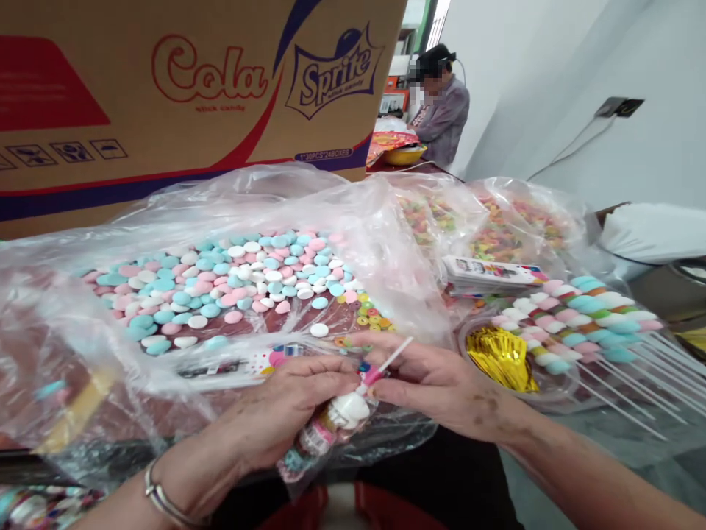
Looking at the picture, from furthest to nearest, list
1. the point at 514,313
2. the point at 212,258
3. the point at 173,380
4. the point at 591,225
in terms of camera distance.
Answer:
the point at 591,225 → the point at 514,313 → the point at 212,258 → the point at 173,380

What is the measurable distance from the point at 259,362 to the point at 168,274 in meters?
0.220

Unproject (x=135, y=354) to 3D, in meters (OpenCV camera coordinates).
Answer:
(-0.235, 0.128, 0.227)

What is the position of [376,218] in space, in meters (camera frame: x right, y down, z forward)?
(0.029, -0.079, 0.302)

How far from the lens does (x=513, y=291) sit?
0.407 m

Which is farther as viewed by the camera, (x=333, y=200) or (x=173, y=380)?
(x=333, y=200)

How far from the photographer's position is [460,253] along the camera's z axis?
1.398 feet

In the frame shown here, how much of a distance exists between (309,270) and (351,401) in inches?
10.01

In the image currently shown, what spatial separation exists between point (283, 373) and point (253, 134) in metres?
0.463

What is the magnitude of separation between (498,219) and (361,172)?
339 mm

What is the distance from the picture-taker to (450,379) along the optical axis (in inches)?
7.11

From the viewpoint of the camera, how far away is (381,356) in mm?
204

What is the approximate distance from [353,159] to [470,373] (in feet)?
1.843

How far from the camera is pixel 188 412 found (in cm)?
22.0

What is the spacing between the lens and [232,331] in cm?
31.5

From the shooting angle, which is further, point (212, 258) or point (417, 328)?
point (212, 258)

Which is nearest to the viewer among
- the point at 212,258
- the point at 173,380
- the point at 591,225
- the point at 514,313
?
the point at 173,380

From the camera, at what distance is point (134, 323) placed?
27.8 cm

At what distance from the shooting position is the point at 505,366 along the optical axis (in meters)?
0.310

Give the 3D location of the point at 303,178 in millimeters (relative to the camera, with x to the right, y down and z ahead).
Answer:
(-83, -186, 368)

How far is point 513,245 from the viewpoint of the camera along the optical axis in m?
0.494

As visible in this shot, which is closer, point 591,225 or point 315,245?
point 315,245

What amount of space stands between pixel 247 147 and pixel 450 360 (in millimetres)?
493
